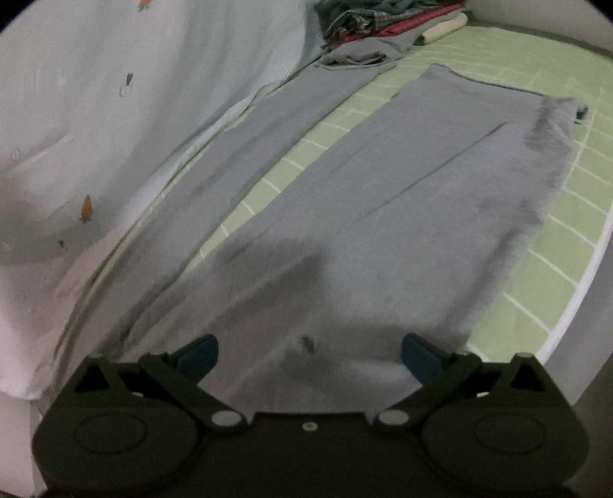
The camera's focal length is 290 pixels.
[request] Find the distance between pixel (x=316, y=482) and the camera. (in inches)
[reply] 1.5 in.
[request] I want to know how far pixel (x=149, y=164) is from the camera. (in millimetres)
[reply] 495 mm.
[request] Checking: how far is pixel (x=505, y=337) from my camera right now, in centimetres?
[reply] 12.9 cm.
